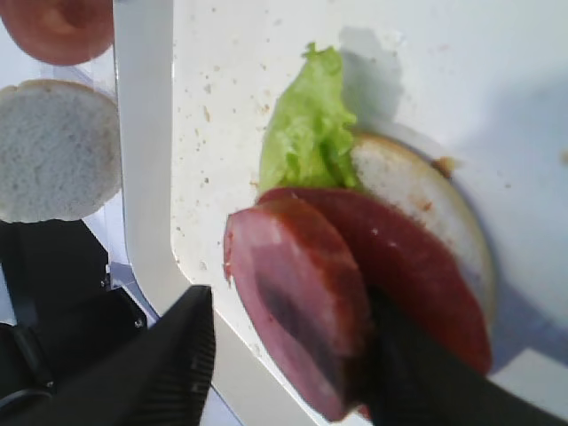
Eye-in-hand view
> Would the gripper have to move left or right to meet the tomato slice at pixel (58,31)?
left
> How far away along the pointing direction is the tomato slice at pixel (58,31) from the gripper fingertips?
4.5 inches
